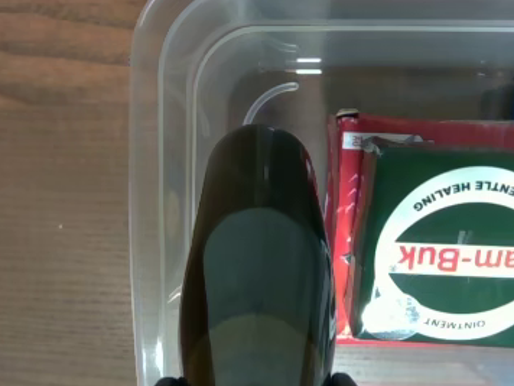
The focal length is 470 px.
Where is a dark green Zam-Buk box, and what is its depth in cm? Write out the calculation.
Location: (471, 214)
Edge pixels: (466, 343), (476, 152)
Apparent size = √((476 - 466)² + (343 - 152)²) = 191 px
Actual size ≈ 6.0 cm
Depth = focal length × actual size / apparent size = 470 × 6.0 / 191 = 14.8 cm
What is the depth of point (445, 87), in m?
0.190
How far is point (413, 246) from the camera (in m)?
0.138
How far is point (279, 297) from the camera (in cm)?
8.7
